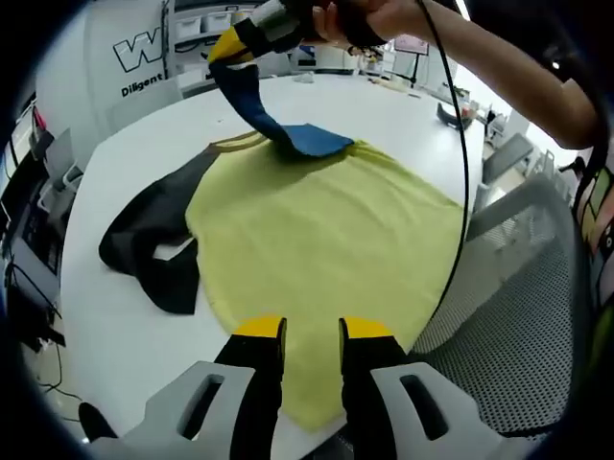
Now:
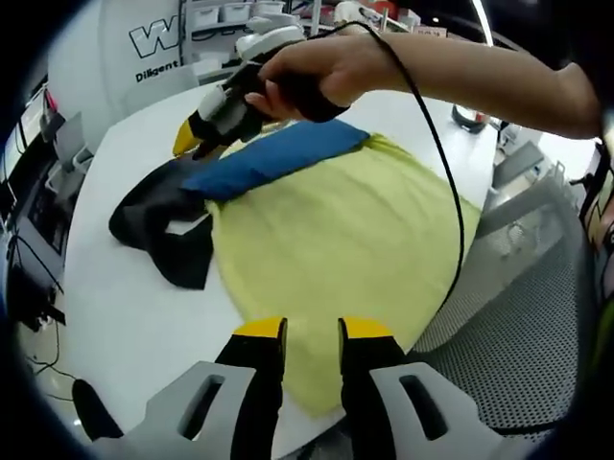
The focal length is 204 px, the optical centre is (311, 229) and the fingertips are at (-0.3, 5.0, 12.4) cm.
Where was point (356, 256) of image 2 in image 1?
[342, 268]
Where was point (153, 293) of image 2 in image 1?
[143, 319]
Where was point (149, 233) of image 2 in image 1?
[137, 259]
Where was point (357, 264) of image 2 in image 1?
[344, 276]
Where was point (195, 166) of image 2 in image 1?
[179, 188]
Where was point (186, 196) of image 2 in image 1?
[172, 219]
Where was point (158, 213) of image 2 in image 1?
[146, 236]
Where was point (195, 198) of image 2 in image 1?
[180, 221]
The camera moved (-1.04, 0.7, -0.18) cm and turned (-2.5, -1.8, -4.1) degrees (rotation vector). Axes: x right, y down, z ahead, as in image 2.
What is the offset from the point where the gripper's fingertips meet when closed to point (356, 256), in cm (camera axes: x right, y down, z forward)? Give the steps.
Match in image 1: (342, 268)
Lens distortion: small
Without the rotation = (342, 268) rotated by (2.5, 1.8, 4.1) degrees = (346, 261)
Shift in x = 346 - 356 = -10 px
Pixels from centre = 346 - 311 = 35 px
Depth = (focal length * move right - pixels from centre * move ahead) / shift = (204 * (-1.04) - 35 * (-0.18)) / (-10) = (-212.16 - (-6.3)) / (-10) = -205.86 / (-10) = 20.6 cm
Right of the camera = (x - centre x) * depth / focal length = (356 - 311) * 20.6 / 204 = 4.5 cm
Down from the camera = (y - centre y) * depth / focal length = (256 - 229) * 20.6 / 204 = 2.7 cm
Offset = (right, down, depth) - fingertips = (4.5, 2.7, 20.6) - (-0.3, 5.0, 12.4) = (4.8, -2.3, 8.2) cm
Would closing now pinch that exact spot? no
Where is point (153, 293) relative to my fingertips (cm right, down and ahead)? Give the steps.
Match in image 1: (143, 319)
Lens distortion: too large to triangulate
Depth by eye ~ 14.9 cm
Right of the camera ~ -15.7 cm
Down from the camera ~ 6.3 cm
Offset = (right, down, depth) - fingertips = (-15.7, 6.3, 14.9) - (-0.3, 5.0, 12.4) = (-15.4, 1.3, 2.5) cm
Would closing now pinch that exact spot? no
